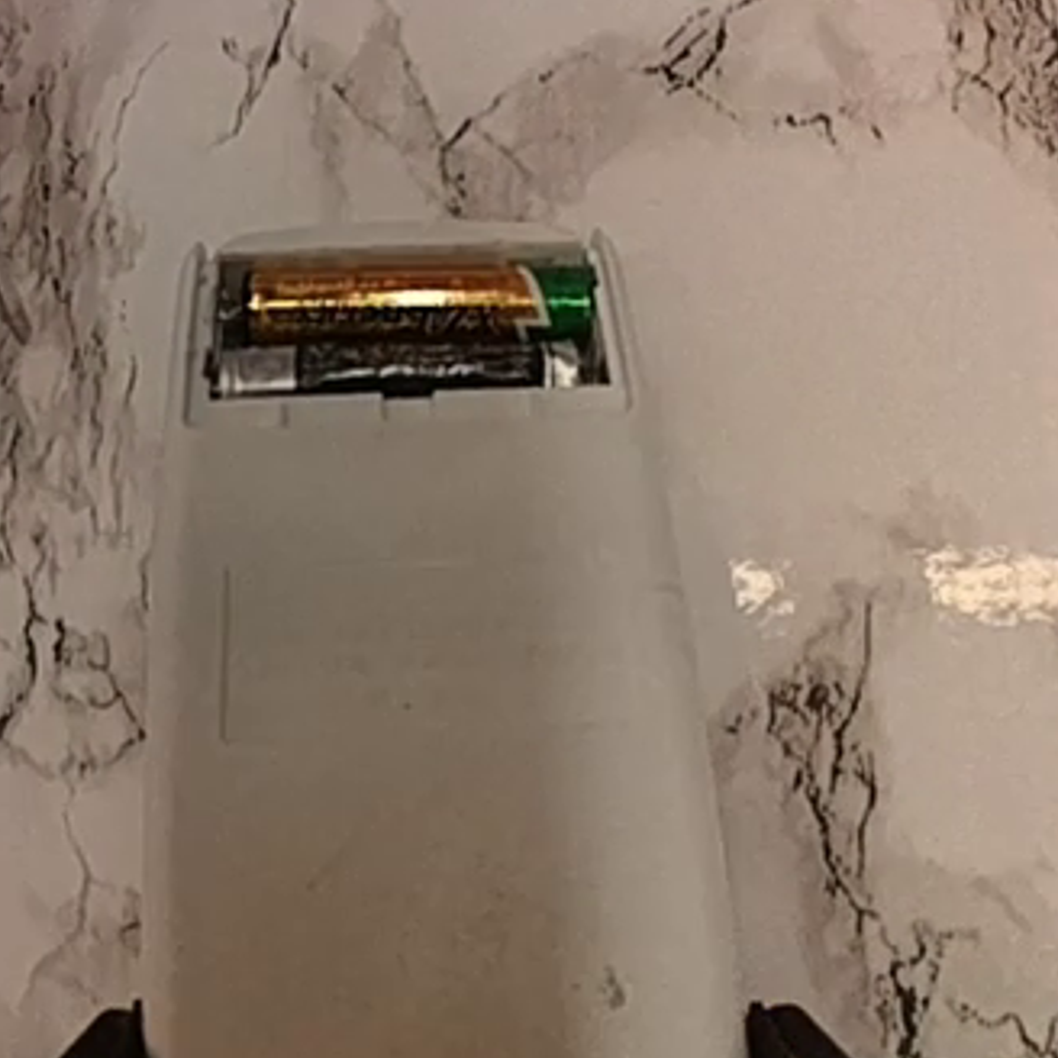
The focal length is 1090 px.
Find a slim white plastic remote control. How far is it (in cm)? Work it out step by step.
Position in the image: (424, 772)
Edge pixels: (162, 767), (703, 728)
Span in the image = √((703 - 162)² + (767 - 728)²) = 542 px
Physical span ≈ 4.8 cm
Distance = focal length × physical span / span in the image = 1090 × 4.8 / 542 = 9.7 cm
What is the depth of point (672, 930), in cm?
8.5
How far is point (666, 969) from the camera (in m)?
0.084
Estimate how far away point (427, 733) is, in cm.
9.3
